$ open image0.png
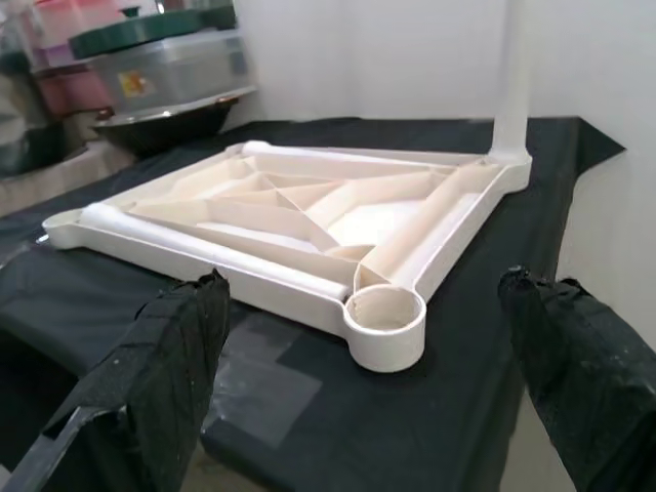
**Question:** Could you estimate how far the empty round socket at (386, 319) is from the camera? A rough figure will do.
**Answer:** The empty round socket at (386, 319) sits about 29 cm away.

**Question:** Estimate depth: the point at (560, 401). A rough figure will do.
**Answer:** 8 cm.

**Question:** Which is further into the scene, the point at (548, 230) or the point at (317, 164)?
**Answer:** The more distant is the point at (317, 164).

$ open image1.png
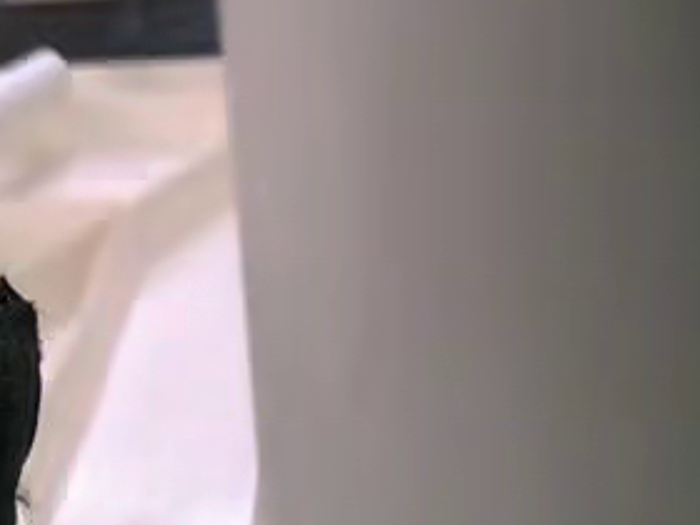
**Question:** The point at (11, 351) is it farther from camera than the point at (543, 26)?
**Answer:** Yep.

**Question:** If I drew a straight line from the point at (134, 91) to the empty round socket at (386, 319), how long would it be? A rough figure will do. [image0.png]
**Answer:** 101 cm

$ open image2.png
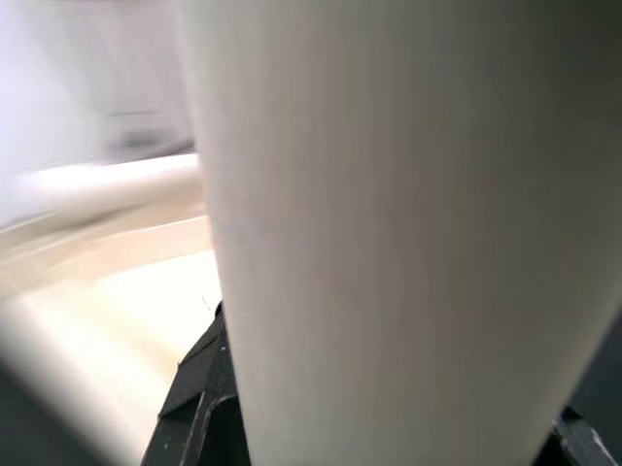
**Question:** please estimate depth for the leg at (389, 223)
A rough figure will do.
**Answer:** 5 cm, roughly.

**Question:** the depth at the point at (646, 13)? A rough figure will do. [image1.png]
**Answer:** It's about 5 cm away.

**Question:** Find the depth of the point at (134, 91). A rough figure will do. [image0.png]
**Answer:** Looks like 103 cm.

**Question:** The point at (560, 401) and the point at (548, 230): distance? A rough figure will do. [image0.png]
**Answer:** Best guess: 42 cm.

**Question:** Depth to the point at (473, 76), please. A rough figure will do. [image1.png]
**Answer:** Looks like 6 cm.

